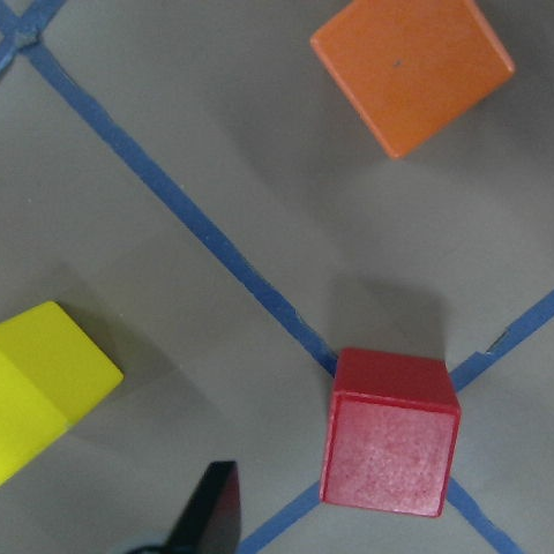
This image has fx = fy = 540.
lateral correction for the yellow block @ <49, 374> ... 14 centimetres left
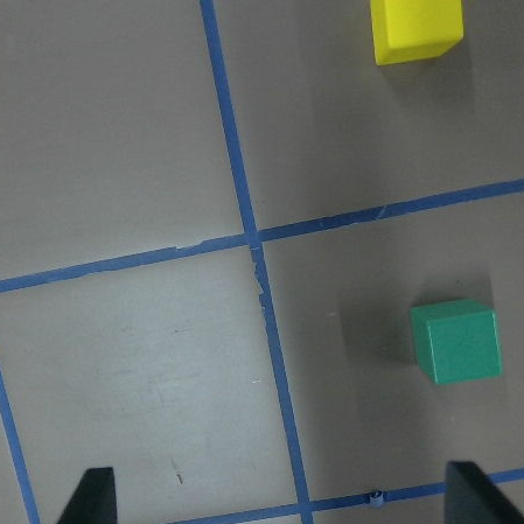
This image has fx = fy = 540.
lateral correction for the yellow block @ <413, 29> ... 10 centimetres right
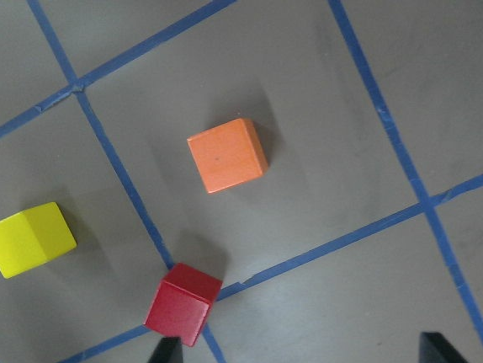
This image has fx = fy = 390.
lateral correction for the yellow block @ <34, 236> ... 22 centimetres left
